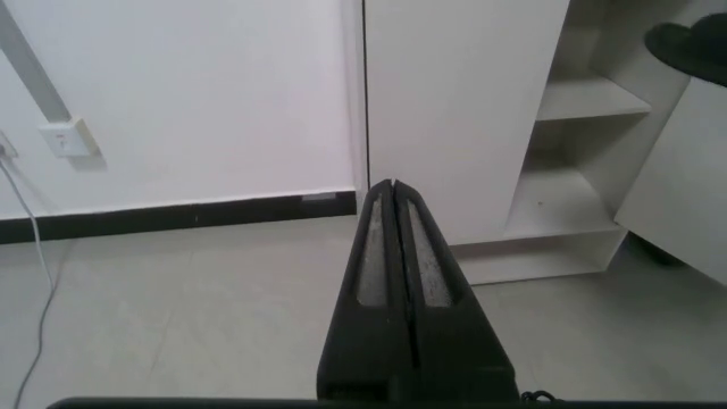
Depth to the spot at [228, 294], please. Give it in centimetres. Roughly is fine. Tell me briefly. 64 cm from the camera.
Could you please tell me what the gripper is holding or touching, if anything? The gripper is closed and isn't holding or touching anything.
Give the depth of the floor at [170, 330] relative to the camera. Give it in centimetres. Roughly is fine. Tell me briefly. Approximately 60 cm.
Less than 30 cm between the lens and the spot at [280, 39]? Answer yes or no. No
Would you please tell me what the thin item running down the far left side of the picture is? It is a pale cable hanging down from the wall and trailing along the floor.
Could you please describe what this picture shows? A closed black gripper points out over a pale floor towards a white wall with a dark baseboard and a white cabinet with open shelves.
